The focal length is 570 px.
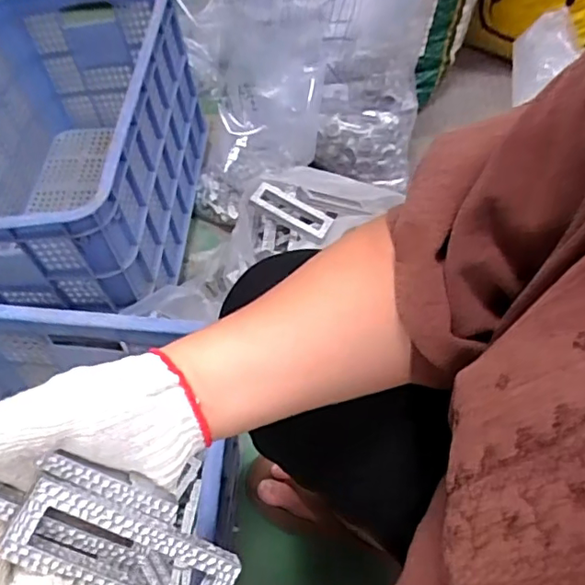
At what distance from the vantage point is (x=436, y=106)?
1.199 meters

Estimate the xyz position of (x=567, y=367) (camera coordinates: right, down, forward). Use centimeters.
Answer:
(9.4, 2.7, 21.0)

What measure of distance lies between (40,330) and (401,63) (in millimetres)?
780

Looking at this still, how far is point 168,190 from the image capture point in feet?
2.848

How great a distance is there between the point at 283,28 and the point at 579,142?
0.832 metres

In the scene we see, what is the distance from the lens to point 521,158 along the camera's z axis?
26.2 cm

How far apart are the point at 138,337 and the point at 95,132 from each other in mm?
676

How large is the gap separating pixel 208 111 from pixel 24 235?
613 mm

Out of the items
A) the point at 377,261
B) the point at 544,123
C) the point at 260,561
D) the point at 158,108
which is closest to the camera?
the point at 544,123

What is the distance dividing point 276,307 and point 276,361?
0.106 ft

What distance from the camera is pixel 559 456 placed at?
0.655 ft

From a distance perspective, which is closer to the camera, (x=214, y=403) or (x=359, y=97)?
(x=214, y=403)

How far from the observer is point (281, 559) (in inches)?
27.10

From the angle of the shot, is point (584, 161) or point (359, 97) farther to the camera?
point (359, 97)

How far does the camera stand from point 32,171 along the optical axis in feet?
3.375

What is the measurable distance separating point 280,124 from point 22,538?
81.8 cm

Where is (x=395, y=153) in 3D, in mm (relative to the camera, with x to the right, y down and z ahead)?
(172, -236, 1029)

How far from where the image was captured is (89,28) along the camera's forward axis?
3.057 ft

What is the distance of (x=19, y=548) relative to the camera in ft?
0.773

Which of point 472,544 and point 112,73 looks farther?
point 112,73

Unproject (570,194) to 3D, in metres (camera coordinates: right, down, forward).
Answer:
(0.108, -0.038, 0.245)

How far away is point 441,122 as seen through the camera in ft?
4.009

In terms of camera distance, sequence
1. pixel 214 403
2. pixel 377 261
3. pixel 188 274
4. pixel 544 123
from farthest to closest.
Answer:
pixel 188 274 > pixel 377 261 > pixel 214 403 > pixel 544 123
